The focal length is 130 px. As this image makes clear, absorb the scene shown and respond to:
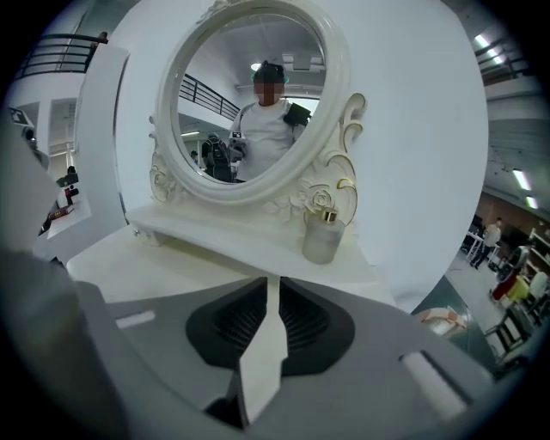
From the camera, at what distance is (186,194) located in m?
0.355

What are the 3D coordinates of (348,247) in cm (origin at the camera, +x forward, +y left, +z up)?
(28.7, -17.6, -7.1)

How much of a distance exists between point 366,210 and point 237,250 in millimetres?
302

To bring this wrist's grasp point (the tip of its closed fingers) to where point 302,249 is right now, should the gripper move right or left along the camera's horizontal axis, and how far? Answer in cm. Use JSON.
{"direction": "right", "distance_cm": 6.3}

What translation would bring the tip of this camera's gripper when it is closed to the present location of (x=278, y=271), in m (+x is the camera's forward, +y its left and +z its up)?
(0.114, -0.011, -0.042)

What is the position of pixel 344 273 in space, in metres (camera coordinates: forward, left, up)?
(0.221, -0.131, -0.107)

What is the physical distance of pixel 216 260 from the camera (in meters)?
0.330

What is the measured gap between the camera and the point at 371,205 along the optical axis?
0.262 metres

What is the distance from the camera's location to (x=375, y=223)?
0.277 metres

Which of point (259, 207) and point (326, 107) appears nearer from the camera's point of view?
point (326, 107)

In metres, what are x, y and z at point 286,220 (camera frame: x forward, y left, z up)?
(0.313, -0.026, -0.007)

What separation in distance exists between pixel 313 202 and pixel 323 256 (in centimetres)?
11.4

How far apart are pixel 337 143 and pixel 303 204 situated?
14.7cm

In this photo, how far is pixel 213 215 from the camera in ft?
1.147

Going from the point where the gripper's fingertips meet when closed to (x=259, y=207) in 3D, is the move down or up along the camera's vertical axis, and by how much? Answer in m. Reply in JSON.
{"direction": "up", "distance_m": 0.078}

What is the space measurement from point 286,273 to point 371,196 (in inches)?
9.84

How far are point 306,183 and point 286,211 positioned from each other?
0.081 m

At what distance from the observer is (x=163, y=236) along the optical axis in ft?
1.106

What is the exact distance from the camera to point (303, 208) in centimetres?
28.9

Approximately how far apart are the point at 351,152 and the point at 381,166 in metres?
0.077

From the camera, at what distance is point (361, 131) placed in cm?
20.4

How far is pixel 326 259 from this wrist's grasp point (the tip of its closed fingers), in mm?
160

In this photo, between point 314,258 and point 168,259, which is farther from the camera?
point 168,259

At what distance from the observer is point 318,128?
21.6cm

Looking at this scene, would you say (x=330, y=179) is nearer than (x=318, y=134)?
No
